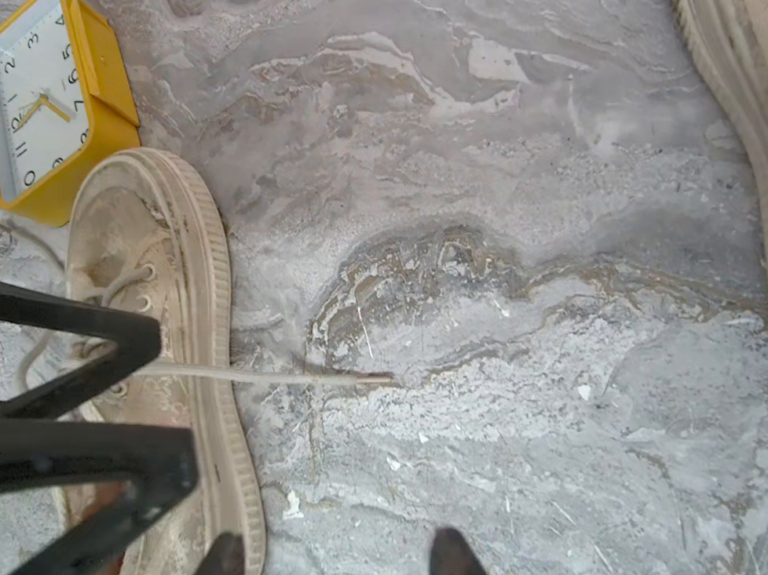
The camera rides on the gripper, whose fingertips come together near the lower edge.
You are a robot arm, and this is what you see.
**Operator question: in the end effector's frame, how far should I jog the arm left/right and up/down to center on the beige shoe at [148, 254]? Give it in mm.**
left: 107 millimeters and down: 37 millimeters

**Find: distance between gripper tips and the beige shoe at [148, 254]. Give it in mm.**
225 millimeters

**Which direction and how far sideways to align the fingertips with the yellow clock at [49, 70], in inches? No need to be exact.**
left: 8 inches

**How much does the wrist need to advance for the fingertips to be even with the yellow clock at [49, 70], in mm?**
333 millimeters

